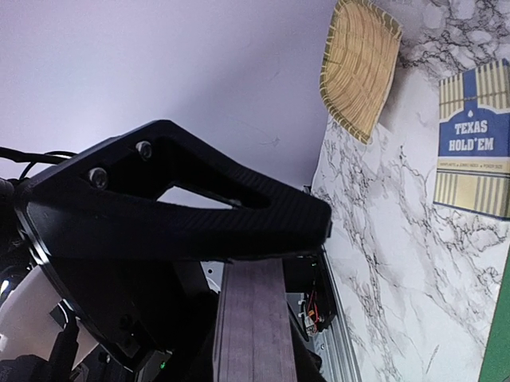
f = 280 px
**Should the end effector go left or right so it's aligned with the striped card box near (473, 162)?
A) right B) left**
A

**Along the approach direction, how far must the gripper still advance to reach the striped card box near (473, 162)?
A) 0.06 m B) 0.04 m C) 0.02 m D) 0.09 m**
A

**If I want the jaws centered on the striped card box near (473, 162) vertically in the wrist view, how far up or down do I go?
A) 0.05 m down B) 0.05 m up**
B

